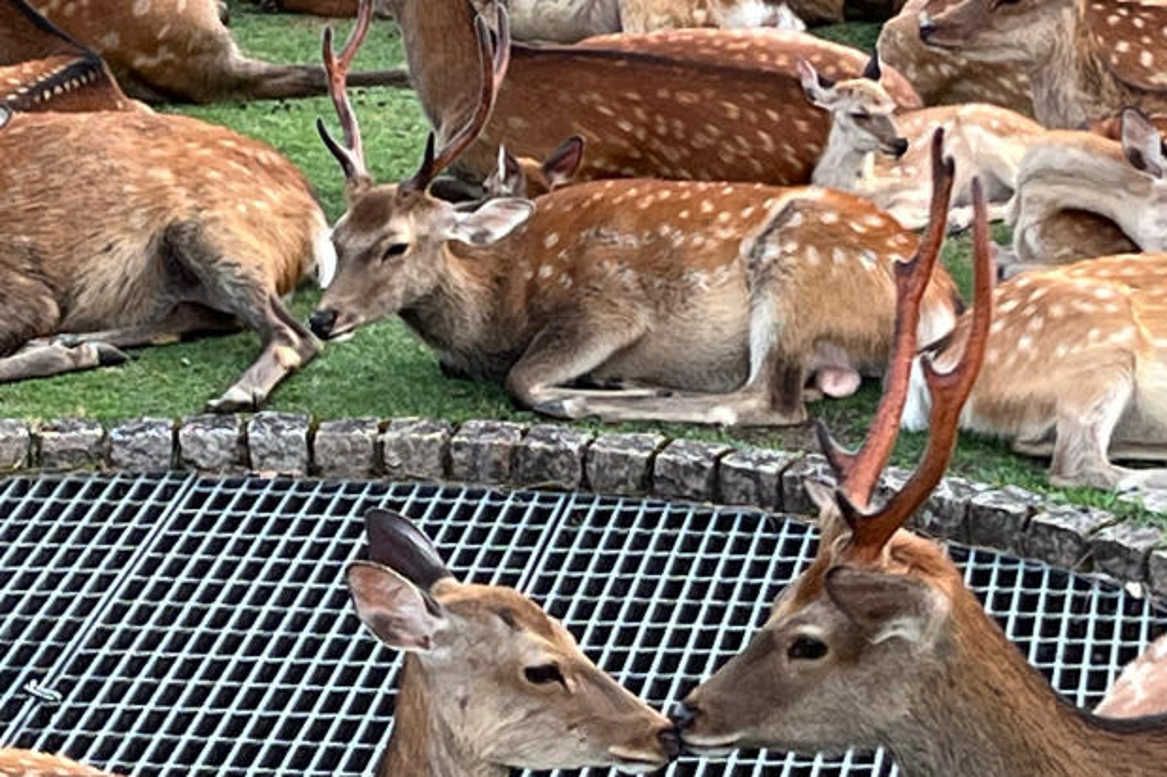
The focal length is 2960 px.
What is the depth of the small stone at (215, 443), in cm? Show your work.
Edges: (177, 443), (243, 443)
Real size ~ 15.7 cm
Apparent size = 243 - 177 = 66 px
Depth = focal length * real size / apparent size = 2960 * 15.7 / 66 = 704.1 cm
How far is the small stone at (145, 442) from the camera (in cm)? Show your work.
Edges: (106, 444), (174, 444)
Real size ~ 16.1 cm
Apparent size = 174 - 106 = 68 px
Depth = focal length * real size / apparent size = 2960 * 16.1 / 68 = 700.8 cm
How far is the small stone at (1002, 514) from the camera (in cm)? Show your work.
Edges: (966, 511), (1036, 511)
Real size ~ 15.1 cm
Apparent size = 1036 - 966 = 70 px
Depth = focal length * real size / apparent size = 2960 * 15.1 / 70 = 638.5 cm
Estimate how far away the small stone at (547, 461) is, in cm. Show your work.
Edges: (515, 456), (585, 456)
Real size ~ 16.3 cm
Apparent size = 585 - 515 = 70 px
Depth = focal length * real size / apparent size = 2960 * 16.3 / 70 = 689.3 cm
